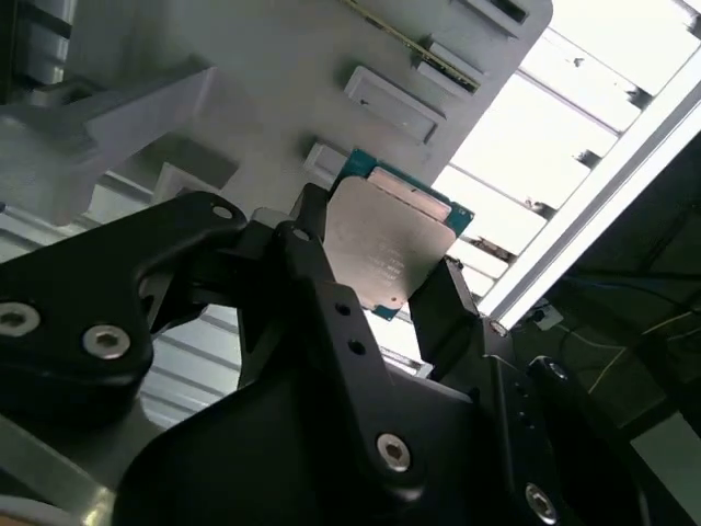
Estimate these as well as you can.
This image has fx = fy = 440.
If I'm looking through this camera, how far away is the cpu at (391, 242)? Use a full sentence. Answer: In this image, the depth of the cpu at (391, 242) is roughly 14.4 centimetres.
what is distance of the spot at pixel (75, 386) to the camera
Use a full sentence. Answer: From the viewpoint of this photo, the spot at pixel (75, 386) is 5.6 centimetres away.
Is the camera closer to the spot at pixel (561, 391) than to the spot at pixel (575, 202)? Answer: Yes
how far away is the spot at pixel (509, 128) from the camera in this shot
Use a full sentence. Answer: Looking through the camera, the spot at pixel (509, 128) is about 25.5 centimetres away.
Please determine how far apart the spot at pixel (75, 386) and the cpu at (391, 242) are. Use a full sentence. Answer: Measured point to point, the spot at pixel (75, 386) and the cpu at (391, 242) are 10.4 centimetres apart.
Camera-to-spot at pixel (579, 345) range? Use a full sentence. Answer: Measured from the camera, the spot at pixel (579, 345) is 138.4 centimetres away.
What is the distance between the camera and the spot at pixel (479, 173)? Use a full sentence. Answer: The scene depth at the spot at pixel (479, 173) is 27.0 centimetres.
